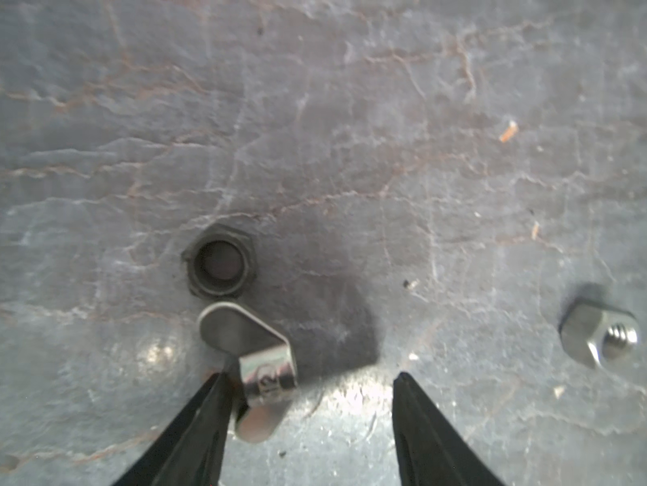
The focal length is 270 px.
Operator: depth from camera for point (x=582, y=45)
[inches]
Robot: 4.4 inches.
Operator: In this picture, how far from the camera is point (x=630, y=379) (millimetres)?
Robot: 141 millimetres.
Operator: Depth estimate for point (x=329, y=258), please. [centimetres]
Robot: 9.9 centimetres.
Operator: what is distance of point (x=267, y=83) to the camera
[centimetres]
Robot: 8.7 centimetres.
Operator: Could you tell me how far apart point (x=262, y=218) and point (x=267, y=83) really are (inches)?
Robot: 1.6 inches.
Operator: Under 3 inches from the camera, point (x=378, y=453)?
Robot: No.
